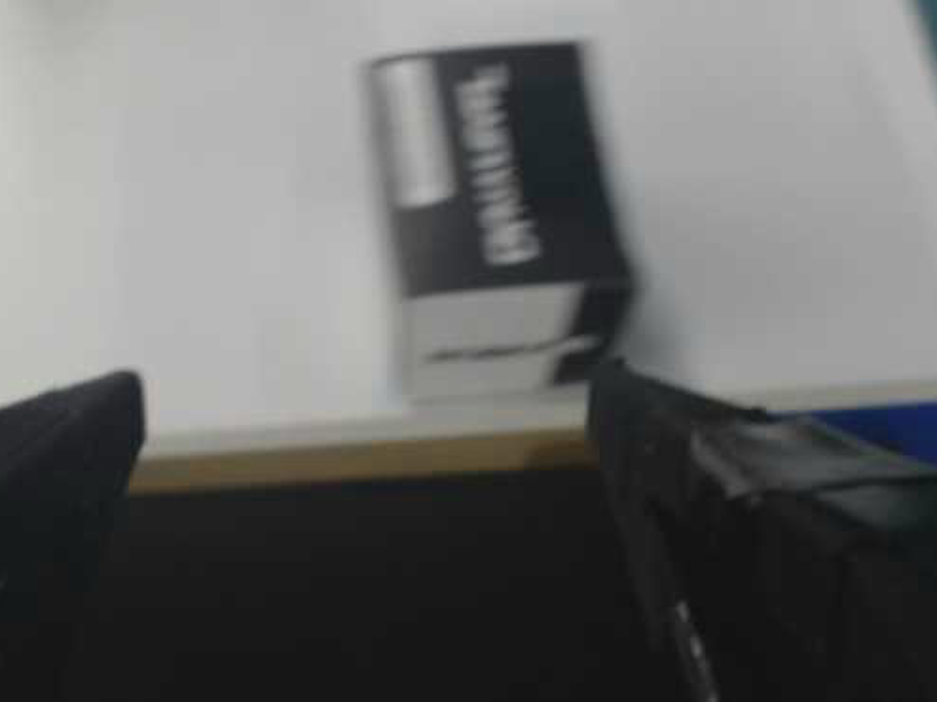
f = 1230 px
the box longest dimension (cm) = 7.9
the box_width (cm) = 4.6
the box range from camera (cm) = 24.9
